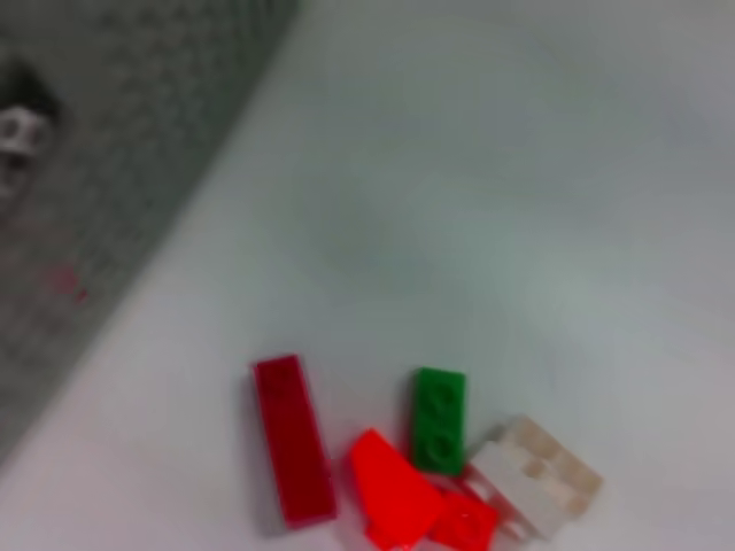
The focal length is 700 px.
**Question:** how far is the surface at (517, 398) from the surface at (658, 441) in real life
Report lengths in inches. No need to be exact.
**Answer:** 2in

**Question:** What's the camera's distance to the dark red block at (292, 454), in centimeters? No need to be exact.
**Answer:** 20cm

